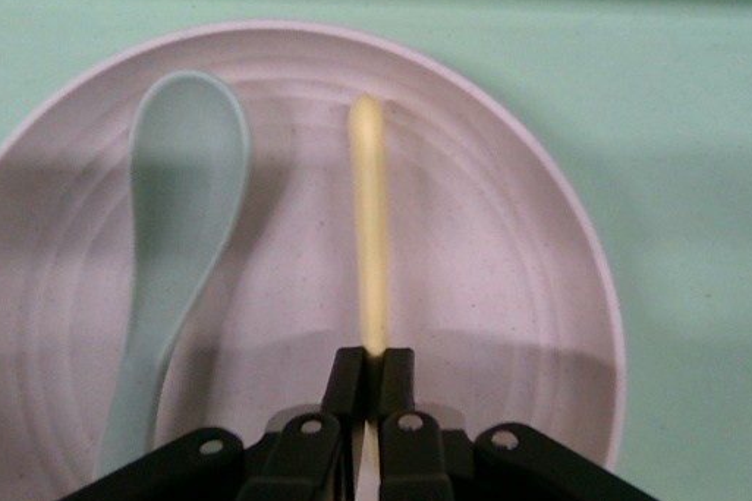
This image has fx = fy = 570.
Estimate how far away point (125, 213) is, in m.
0.179
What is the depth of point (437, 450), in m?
0.108
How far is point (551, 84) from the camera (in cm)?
18.3
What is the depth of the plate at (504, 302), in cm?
17.9
